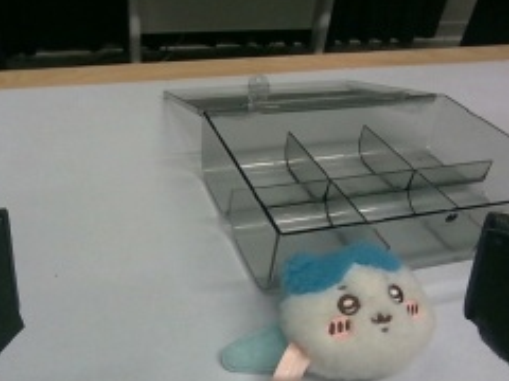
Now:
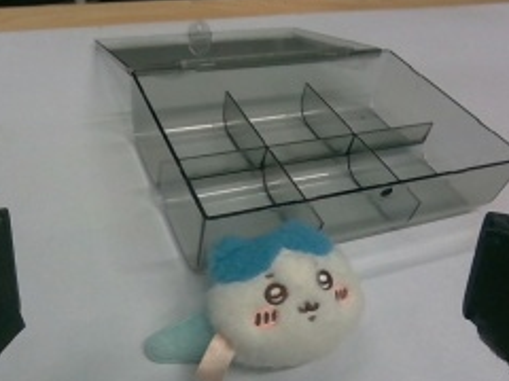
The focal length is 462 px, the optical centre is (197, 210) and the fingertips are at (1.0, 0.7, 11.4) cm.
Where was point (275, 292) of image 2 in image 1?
[348, 302]
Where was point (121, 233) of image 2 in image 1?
[193, 256]
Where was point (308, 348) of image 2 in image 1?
[382, 358]
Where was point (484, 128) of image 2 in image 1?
out of view
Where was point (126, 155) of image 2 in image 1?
[195, 188]
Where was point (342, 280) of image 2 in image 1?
[413, 295]
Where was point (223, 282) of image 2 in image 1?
[297, 293]
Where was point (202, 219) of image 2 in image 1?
[275, 235]
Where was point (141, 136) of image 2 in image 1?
[209, 171]
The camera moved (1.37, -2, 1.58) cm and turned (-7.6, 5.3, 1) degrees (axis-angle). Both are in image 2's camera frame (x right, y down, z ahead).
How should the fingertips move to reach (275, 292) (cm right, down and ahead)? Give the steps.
In image 1: (348, 302)
Lens distortion: small
Corrected for the turn = (348, 302) rotated by (7.6, -5.3, -1) degrees = (301, 236)
Disparity in y = 236 - 292 = -56 px
Pixels from centre = 236 - 210 = 26 px
Depth = (focal length × move down - pixels from centre × move ahead) / disparity = (462 × (-2) - 26 × 1.58) / (-56) = (-924 - 41.08) / (-56) = -965.08 / (-56) = 17.2 cm
Right of the camera = (x - centre x) × depth / focal length = (275 - 197) × 17.2 / 462 = 2.9 cm
Down from the camera = (y - centre y) × depth / focal length = (292 - 210) × 17.2 / 462 = 3.1 cm
Offset = (right, down, depth) - fingertips = (2.9, 3.1, 17.2) - (1.0, 0.7, 11.4) = (1.9, 2.4, 5.8) cm
If I closed now, would that point be between the fingertips? no
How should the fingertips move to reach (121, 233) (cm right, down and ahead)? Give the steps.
In image 1: (193, 256)
Lens distortion: small
Corrected for the turn = (193, 256) rotated by (7.6, -5.3, -1) degrees = (150, 195)
Disparity in y = 195 - 233 = -38 px
Pixels from centre = 195 - 210 = -15 px
Depth = (focal length × move down - pixels from centre × move ahead) / disparity = (462 × (-2) - (-15) × 1.58) / (-38) = (-924 - (-23.7)) / (-38) = -900.3 / (-38) = 23.7 cm
Right of the camera = (x - centre x) × depth / focal length = (121 - 197) × 23.7 / 462 = -3.9 cm
Down from the camera = (y - centre y) × depth / focal length = (233 - 210) × 23.7 / 462 = 1.2 cm
Offset = (right, down, depth) - fingertips = (-3.9, 1.2, 23.7) - (1.0, 0.7, 11.4) = (-4.9, 0.5, 12.3) cm
If I closed now, would that point be between the fingertips? no
